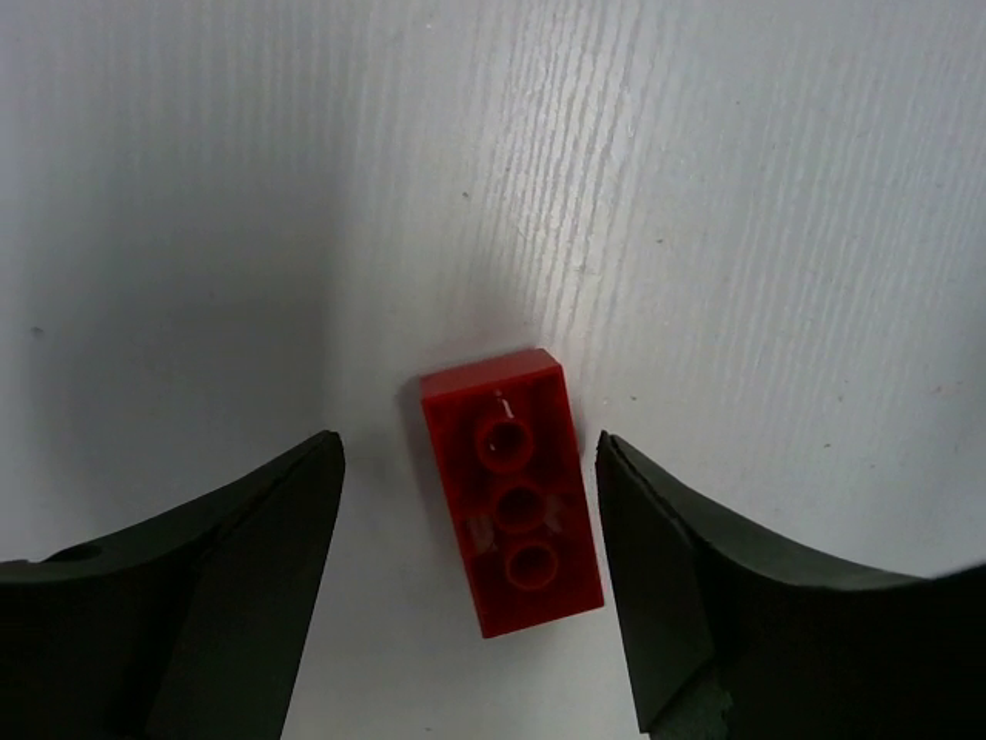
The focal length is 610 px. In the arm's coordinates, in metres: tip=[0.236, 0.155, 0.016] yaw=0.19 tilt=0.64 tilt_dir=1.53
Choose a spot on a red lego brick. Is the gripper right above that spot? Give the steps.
Red lego brick: at (498, 415)
Going straight down, the gripper lands at: (467, 446)
Gap right in the picture ≈ 0.005 m
Gap up in the picture ≈ 0.013 m
Picture right, in the arm's axes = (cos(yaw), sin(yaw)) = (cos(0.19), sin(0.19)) = (0.982, 0.189)
Picture up, in the arm's axes = (-sin(yaw), cos(yaw)) = (-0.189, 0.982)
Move = gap right × picture right + gap up × picture up = 0.005 × (0.982, 0.189) + 0.013 × (-0.189, 0.982) = (0.002, 0.014) m
Goal = tip + move = (0.236, 0.155) + (0.002, 0.014) = (0.238, 0.169) m
Distance to move = √(0.002² + 0.014²) = 0.014 m
Lined up (within 0.02 m)? 0.014 < 0.02, so yes
